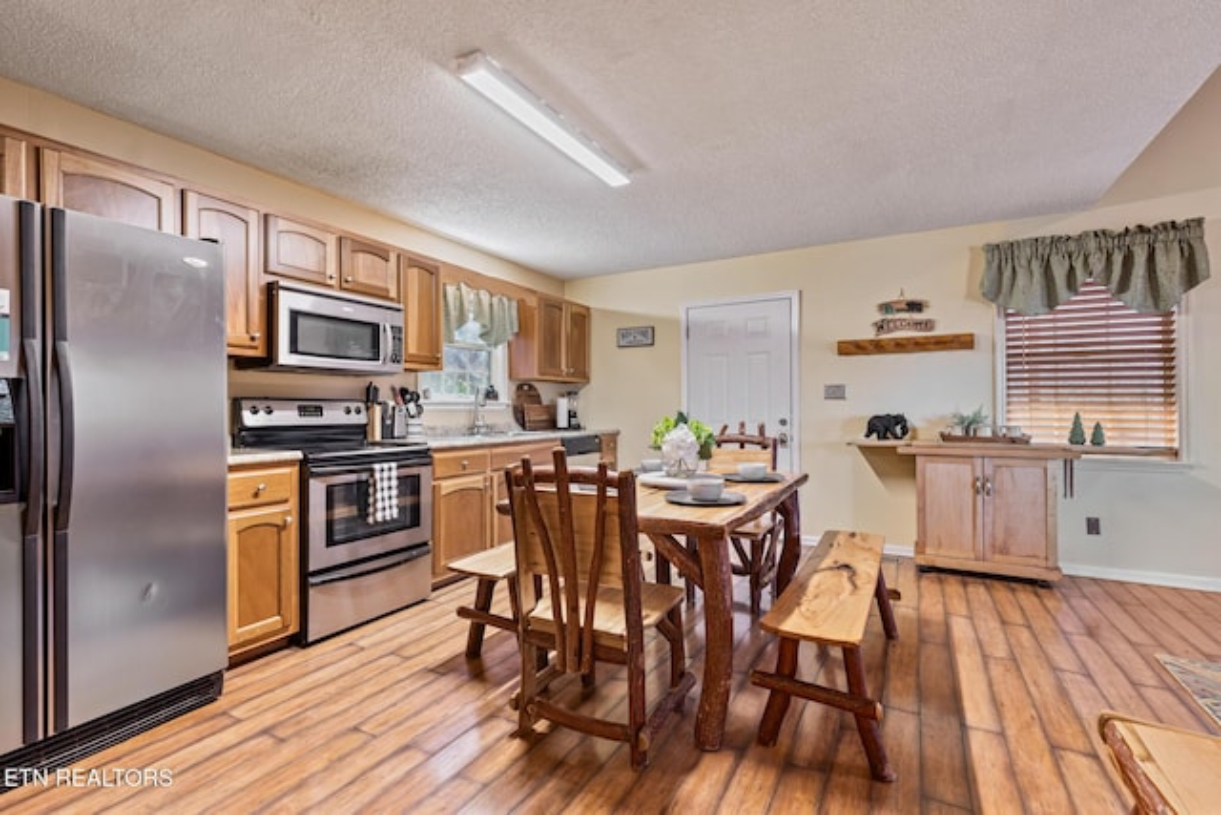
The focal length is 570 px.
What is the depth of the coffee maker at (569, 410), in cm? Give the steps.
Endpoints: (567, 391), (567, 429)
Real size ≈ 35.9 cm
Size in pixels = 429 − 391 = 38 px
Distance from the camera = focal length × real size ÷ size in pixels = 570 × 35.9 ÷ 38 = 538.5 cm
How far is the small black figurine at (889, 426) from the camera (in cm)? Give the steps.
Endpoints: (865, 426), (910, 426)
Real size ≈ 33.0 cm
Size in pixels = 910 − 865 = 45 px
Distance from the camera = focal length × real size ÷ size in pixels = 570 × 33.0 ÷ 45 = 418.0 cm
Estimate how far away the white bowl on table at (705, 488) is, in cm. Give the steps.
Endpoints: (686, 488), (724, 488)
Real size ≈ 14.4 cm
Size in pixels = 724 − 686 = 38 px
Distance from the camera = focal length × real size ÷ size in pixels = 570 × 14.4 ÷ 38 = 216.0 cm
